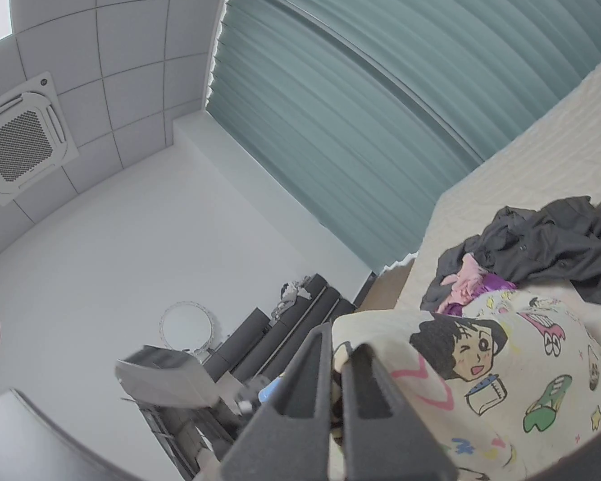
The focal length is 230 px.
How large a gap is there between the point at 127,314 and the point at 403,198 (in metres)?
2.640

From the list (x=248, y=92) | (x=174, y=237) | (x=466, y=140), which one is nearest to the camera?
(x=466, y=140)

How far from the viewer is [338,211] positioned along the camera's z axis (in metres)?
2.314

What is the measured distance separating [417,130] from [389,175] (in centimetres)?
43.8

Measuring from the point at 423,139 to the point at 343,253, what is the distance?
145.7 centimetres

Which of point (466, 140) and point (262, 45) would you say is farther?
point (262, 45)

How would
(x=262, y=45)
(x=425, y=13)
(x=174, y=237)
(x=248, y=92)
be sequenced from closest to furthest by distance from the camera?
(x=425, y=13) < (x=262, y=45) < (x=248, y=92) < (x=174, y=237)

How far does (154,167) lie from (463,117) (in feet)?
10.245

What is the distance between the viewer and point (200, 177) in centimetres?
265.9

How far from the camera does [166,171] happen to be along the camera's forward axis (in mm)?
2545

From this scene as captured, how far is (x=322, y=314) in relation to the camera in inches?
84.96

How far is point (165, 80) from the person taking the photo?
6.052 ft

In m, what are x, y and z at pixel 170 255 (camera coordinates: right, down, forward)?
(-1.317, 0.175, 2.239)

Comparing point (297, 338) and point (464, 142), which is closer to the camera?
point (464, 142)

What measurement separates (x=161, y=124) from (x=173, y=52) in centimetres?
85.8

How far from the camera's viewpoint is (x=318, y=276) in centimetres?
232.5

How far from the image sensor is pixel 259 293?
7.941ft

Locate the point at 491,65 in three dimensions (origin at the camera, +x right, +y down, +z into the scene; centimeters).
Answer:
(104.1, -94.2, 79.5)

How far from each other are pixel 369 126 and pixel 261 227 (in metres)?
1.485

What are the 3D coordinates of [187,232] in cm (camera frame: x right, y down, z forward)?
(-120.3, -6.4, 239.3)

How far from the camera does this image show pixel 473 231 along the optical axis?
68.6cm

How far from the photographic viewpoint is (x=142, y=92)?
1.763 meters

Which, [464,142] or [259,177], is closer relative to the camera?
[464,142]
